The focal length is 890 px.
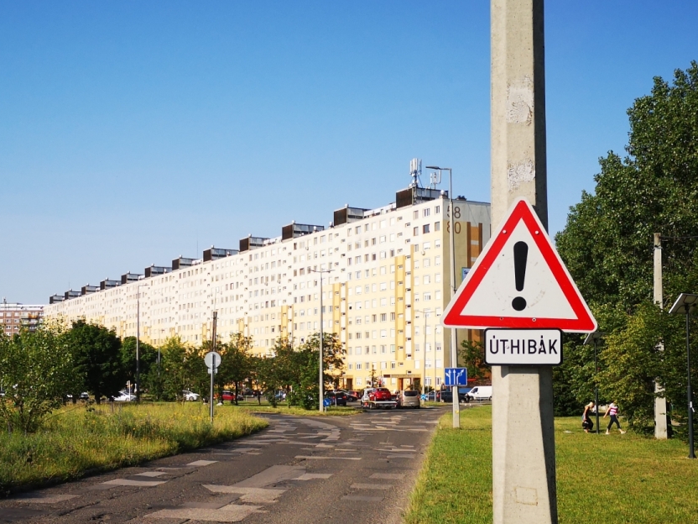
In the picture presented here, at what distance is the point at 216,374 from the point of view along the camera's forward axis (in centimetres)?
6178

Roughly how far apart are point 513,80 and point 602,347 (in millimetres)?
35989

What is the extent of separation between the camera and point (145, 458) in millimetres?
21236

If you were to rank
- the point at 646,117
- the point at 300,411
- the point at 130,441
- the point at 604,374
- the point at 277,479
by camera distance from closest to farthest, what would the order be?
the point at 277,479, the point at 130,441, the point at 604,374, the point at 646,117, the point at 300,411

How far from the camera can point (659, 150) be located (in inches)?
1498

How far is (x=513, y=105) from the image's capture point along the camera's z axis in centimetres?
455

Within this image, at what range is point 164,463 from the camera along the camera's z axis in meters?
20.7

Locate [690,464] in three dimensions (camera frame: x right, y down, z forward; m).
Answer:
(7.69, 4.57, 20.08)

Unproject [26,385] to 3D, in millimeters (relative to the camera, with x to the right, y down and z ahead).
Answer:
(-8587, 3270, 23246)

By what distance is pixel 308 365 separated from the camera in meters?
70.0

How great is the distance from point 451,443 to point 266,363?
159 ft

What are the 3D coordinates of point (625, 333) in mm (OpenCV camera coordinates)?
(9435, 2461, 30549)

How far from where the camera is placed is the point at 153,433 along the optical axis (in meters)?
25.3

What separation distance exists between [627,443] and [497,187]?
82.1 feet

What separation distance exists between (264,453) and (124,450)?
4635mm

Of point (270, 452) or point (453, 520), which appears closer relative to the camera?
point (453, 520)

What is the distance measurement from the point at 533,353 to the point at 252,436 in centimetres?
2933

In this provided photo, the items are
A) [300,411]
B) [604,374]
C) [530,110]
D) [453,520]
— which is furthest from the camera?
[300,411]

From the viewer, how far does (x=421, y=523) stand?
1099cm

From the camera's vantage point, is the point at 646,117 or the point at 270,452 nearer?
the point at 270,452

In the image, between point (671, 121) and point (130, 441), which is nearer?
point (130, 441)

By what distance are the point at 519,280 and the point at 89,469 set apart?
15966 mm

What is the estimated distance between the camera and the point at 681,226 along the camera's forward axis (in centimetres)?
3628
